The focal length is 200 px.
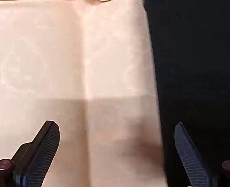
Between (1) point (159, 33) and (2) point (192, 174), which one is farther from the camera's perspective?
(1) point (159, 33)

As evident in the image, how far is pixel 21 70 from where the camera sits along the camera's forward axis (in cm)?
23.3

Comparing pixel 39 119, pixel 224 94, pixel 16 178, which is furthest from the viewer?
pixel 39 119

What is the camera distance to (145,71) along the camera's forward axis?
23.5 cm

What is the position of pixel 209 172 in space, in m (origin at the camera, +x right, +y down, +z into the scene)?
(0.038, 0.033, 0.072)

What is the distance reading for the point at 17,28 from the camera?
0.240 m

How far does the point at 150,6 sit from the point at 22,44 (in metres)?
0.166

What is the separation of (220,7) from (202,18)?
25mm

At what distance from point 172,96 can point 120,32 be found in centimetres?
12.5

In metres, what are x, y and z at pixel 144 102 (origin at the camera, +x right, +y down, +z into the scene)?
(0.034, 0.011, 0.232)

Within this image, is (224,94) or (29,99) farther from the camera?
(29,99)

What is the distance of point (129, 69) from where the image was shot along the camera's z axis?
23.7 cm

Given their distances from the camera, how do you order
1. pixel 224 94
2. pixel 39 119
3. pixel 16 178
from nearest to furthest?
pixel 16 178 → pixel 224 94 → pixel 39 119

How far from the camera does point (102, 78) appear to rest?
24.1cm

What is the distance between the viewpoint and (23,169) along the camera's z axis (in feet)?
0.243

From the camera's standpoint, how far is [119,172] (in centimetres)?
22.4

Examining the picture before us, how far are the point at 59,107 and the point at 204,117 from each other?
0.520 ft

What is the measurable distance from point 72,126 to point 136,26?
0.470 ft

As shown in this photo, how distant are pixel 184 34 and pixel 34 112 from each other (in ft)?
0.597

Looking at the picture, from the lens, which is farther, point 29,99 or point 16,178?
point 29,99

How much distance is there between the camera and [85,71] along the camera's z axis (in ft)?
0.800

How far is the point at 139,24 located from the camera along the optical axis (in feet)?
0.794

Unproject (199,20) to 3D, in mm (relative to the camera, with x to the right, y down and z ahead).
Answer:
(73, -61, 155)
